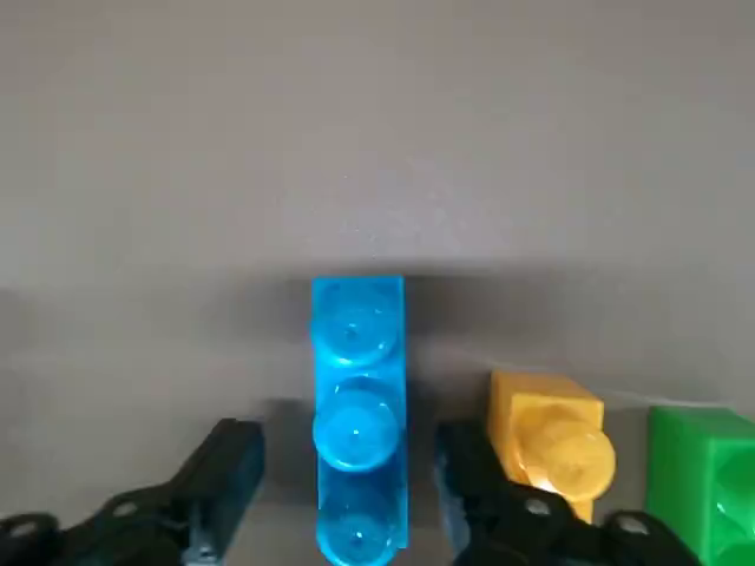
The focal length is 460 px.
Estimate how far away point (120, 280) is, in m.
0.198
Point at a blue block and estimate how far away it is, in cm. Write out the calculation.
Pixel: (358, 311)
Edge pixels: (314, 421), (406, 420)
Apparent size = √((406 − 314)² + (421 − 420)²) = 92 px
True size ≈ 2.9 cm
Distance = focal length × true size ÷ apparent size = 460 × 2.9 ÷ 92 = 14.5 cm
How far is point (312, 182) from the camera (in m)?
0.192
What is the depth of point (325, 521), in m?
0.140
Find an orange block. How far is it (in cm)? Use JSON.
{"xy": [551, 445], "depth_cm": 14.0}
